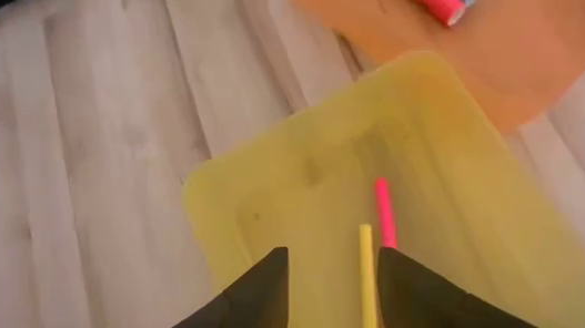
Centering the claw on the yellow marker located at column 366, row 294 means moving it 35 millimetres right and 95 millimetres down.
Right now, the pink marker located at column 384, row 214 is 163 millimetres from the gripper tips.
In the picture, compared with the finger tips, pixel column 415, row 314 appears lower.
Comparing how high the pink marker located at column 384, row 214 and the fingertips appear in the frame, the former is higher.
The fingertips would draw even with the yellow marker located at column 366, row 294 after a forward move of 119 millimetres.
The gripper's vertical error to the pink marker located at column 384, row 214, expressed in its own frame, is 46 millimetres down.
